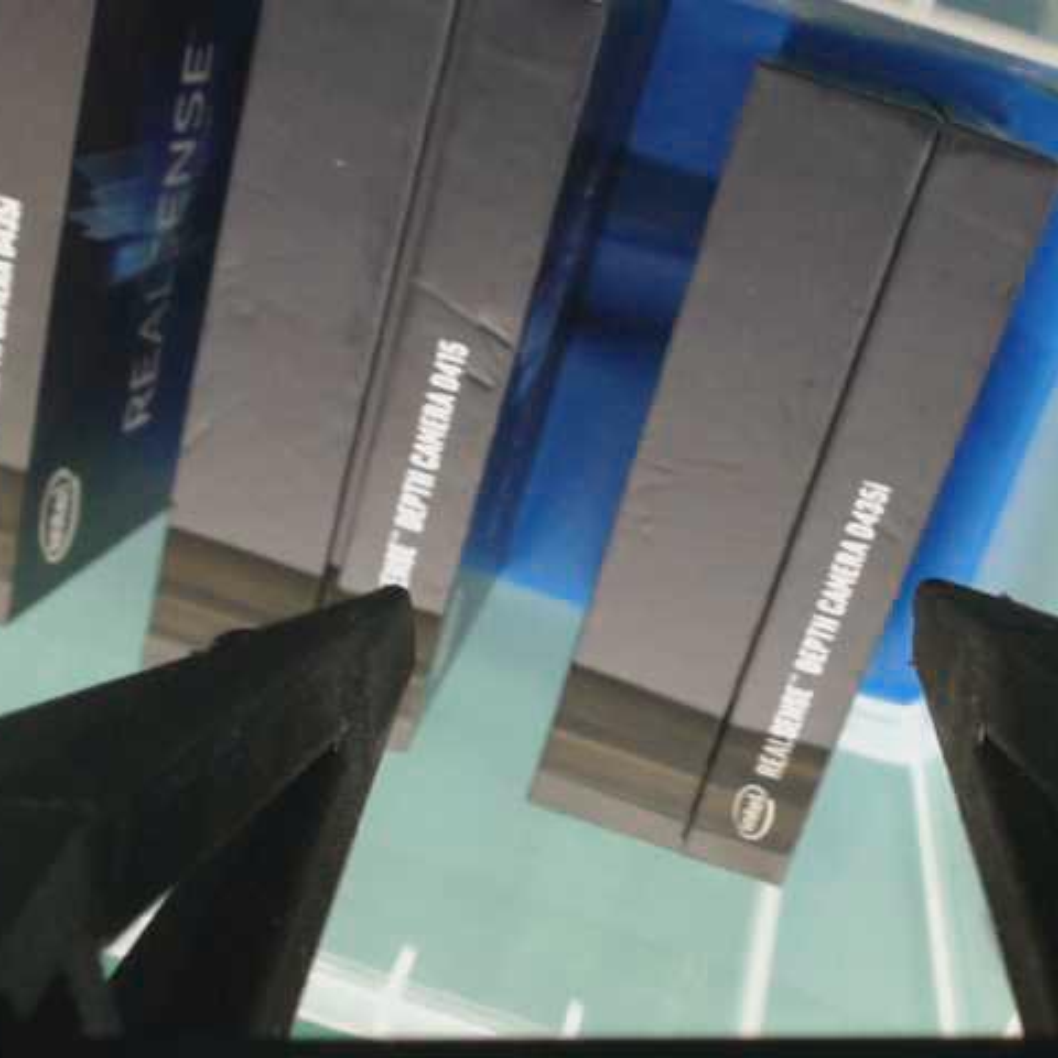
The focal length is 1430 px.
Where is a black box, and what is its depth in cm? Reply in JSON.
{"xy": [827, 164], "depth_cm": 23.2}
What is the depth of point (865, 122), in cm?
22.9
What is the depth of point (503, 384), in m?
0.25
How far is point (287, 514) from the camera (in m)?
0.27
